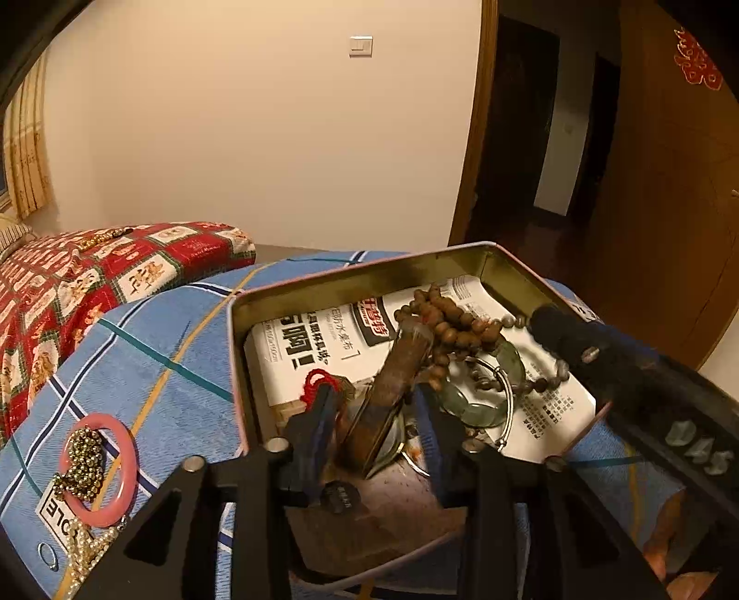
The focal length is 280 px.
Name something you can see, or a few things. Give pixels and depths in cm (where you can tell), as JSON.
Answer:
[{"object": "jade bangle", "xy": [485, 393]}, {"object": "tin", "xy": [323, 286], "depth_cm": 17.7}, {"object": "brown tube", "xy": [393, 387], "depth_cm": 12.3}]

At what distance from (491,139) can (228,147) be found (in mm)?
2205

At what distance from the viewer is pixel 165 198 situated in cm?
117.0

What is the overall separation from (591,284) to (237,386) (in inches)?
61.95

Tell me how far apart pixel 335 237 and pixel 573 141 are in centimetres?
258.6

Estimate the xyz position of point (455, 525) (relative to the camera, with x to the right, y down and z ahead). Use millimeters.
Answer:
(39, 99, 106)

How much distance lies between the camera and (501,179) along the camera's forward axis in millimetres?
2293

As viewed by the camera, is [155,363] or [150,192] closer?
[155,363]

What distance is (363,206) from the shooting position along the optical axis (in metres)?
1.159

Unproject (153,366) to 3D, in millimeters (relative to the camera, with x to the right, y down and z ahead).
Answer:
(-152, 33, 152)

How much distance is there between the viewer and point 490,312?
0.683 ft

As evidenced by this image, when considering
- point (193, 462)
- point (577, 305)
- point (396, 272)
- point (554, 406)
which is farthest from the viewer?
point (577, 305)

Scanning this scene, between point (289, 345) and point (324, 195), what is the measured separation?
112.0 cm

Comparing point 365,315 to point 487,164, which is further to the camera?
point 487,164

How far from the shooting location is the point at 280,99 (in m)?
0.858

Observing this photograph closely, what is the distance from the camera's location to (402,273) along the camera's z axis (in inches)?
7.85

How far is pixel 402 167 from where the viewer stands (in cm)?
102.5

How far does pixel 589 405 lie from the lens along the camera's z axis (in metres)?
0.140
